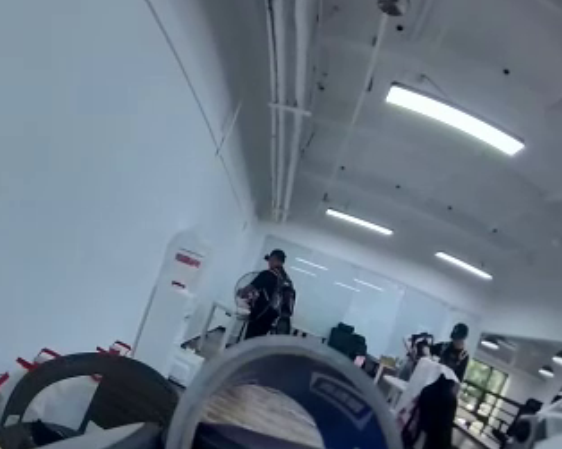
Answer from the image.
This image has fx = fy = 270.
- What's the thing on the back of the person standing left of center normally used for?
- It looks like a backpack, which is used for carrying gear hands-free.
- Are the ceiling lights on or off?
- On
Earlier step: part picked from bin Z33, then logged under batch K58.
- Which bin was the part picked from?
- Bin Z33
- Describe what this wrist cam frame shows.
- A tilted view of a white-walled room with strip lights on the ceiling, a couple of people in dark clothes and caps in the background, and a large rounded ring-like object close to the camera.
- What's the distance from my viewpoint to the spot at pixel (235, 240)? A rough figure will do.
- Roughly 435cm.
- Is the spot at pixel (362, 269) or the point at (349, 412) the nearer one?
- The point at (349, 412).
